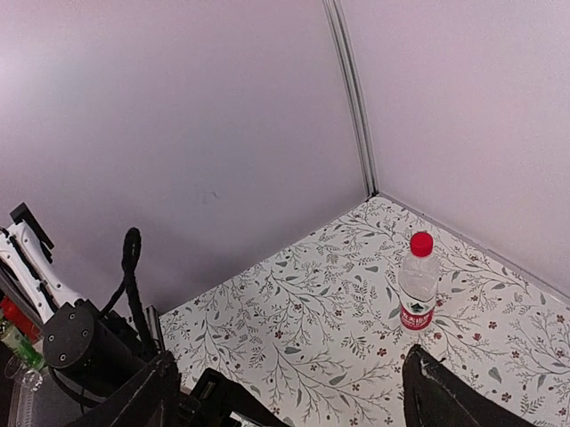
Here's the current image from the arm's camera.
The estimated depth of the point at (368, 11) from the camera is 57.3 cm.
The camera is separated from the point at (169, 139) by 61.9 cm.
Measured from the camera, the point at (333, 334) is 54.0 cm away.
A string stretched from the point at (88, 38) to the point at (65, 277) would measure 55.7 cm.
The scene depth at the point at (337, 320) is 56.6 cm.
